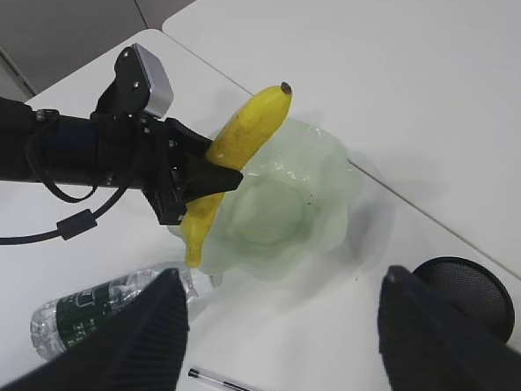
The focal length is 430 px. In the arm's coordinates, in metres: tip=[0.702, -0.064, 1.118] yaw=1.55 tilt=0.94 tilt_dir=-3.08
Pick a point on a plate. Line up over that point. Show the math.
Plate: pixel (299, 206)
Spot straight below the gripper: (313, 388)
Error right in the image ≈ -0.006 m
Error up in the image ≈ 0.205 m
Image right, in the arm's axes = (cos(yaw), sin(yaw)) = (cos(1.55), sin(1.55)) = (0.021, 1.000)
Image up, in the arm's axes = (-sin(yaw), cos(yaw)) = (-1.000, 0.021)
Move = error right * image right + error up * image up = -0.006 * (0.021, 1.000) + 0.205 * (-1.000, 0.021) = (-0.205, -0.002) m
Goal = tip + move = (0.702, -0.064) + (-0.205, -0.002) = (0.497, -0.066) m
Distance to move = sqrt((-0.205)^2 + (-0.002)^2) = 0.205 m
Lined up already (within 0.02 m)? 0.205 >= 0.02, so no
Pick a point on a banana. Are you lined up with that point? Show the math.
Banana: pixel (238, 143)
Spot straight below the gripper: (313, 388)
Error right in the image ≈ -0.049 m
Error up in the image ≈ 0.171 m
Image right, in the arm's axes = (cos(yaw), sin(yaw)) = (cos(1.55), sin(1.55)) = (0.021, 1.000)
Image up, in the arm's axes = (-sin(yaw), cos(yaw)) = (-1.000, 0.021)
Move = error right * image right + error up * image up = -0.049 * (0.021, 1.000) + 0.171 * (-1.000, 0.021) = (-0.172, -0.045) m
Goal = tip + move = (0.702, -0.064) + (-0.172, -0.045) = (0.530, -0.109) m
Distance to move = sqrt((-0.172)^2 + (-0.045)^2) = 0.178 m
Lined up (within 0.02 m)? 0.178 >= 0.02, so no
